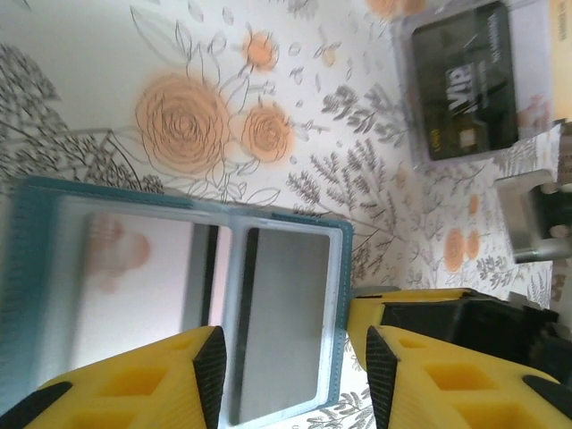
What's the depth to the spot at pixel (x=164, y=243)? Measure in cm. Looks like 13.4 cm.
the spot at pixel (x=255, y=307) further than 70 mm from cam Yes
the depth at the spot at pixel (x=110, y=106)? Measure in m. Approximately 0.124 m.
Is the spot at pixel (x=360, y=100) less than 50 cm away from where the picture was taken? Yes
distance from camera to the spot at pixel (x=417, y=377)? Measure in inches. I'd estimate 2.5 in.
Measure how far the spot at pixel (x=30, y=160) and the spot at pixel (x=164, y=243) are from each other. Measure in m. Best guess: 0.051 m.
